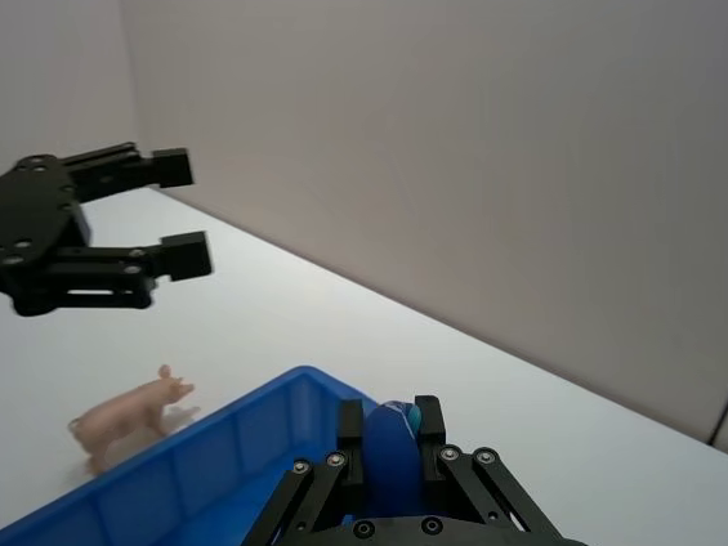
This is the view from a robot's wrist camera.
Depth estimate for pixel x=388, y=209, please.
60.1 centimeters
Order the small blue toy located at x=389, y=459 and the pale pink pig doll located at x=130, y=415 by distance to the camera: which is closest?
the small blue toy
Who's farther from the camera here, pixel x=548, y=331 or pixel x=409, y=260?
pixel x=409, y=260
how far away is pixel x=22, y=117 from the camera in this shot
80.2 centimeters
